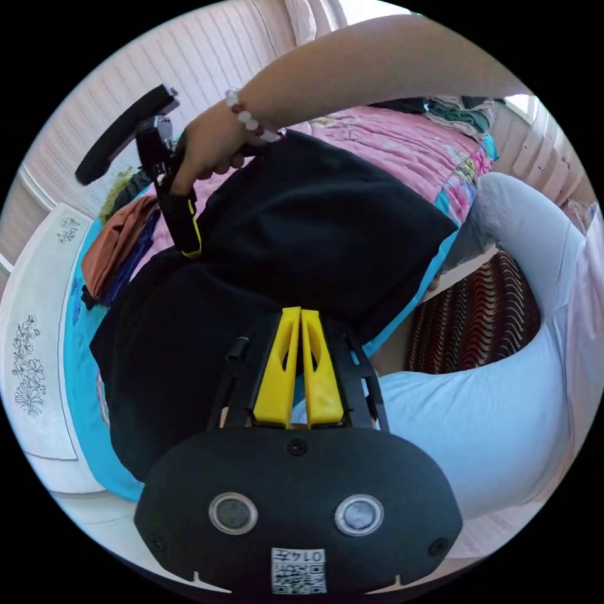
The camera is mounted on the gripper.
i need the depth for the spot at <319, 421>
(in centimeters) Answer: about 6.0 cm
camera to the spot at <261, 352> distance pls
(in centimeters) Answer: about 8.5 cm
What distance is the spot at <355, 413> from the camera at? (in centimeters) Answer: about 6.1 cm
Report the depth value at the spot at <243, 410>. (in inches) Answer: about 2.4 in
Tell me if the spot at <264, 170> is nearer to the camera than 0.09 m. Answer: no
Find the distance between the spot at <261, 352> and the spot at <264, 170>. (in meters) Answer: about 0.280 m
